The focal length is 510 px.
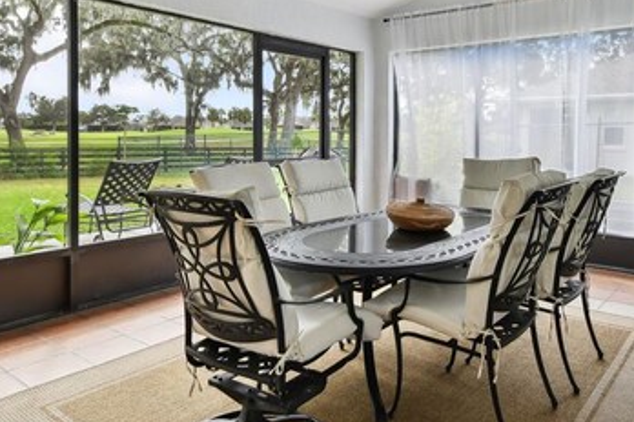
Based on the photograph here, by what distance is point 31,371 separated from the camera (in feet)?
9.30

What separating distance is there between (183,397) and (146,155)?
201 cm

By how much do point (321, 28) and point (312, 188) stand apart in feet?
7.78

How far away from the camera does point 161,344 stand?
3127 millimetres

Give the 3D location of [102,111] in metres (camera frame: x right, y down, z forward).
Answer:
(-1.46, -0.71, 3.64)

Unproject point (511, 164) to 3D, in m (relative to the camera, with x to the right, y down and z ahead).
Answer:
(1.32, -0.32, 3.37)

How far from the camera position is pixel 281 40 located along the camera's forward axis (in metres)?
4.70

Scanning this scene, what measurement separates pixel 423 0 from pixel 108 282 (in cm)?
395

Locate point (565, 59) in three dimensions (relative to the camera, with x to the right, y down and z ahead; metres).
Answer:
(2.20, -1.34, 4.21)

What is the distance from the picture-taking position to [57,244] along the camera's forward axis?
11.8 feet

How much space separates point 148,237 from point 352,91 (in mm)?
2709

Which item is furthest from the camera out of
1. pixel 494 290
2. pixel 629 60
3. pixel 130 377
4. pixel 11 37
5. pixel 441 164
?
pixel 441 164

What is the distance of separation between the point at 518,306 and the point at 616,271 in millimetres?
2737

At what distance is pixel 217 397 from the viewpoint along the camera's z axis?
2514 millimetres

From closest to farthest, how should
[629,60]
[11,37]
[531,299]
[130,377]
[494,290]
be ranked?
1. [494,290]
2. [531,299]
3. [130,377]
4. [11,37]
5. [629,60]

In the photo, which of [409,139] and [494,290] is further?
[409,139]

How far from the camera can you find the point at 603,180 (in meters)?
2.28

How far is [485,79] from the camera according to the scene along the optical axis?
475 centimetres

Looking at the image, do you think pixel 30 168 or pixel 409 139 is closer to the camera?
pixel 30 168

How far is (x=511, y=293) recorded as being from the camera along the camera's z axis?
6.57ft

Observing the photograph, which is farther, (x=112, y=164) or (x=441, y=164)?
(x=441, y=164)

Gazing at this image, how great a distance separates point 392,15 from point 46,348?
429cm

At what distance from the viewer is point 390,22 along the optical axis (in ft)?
17.5
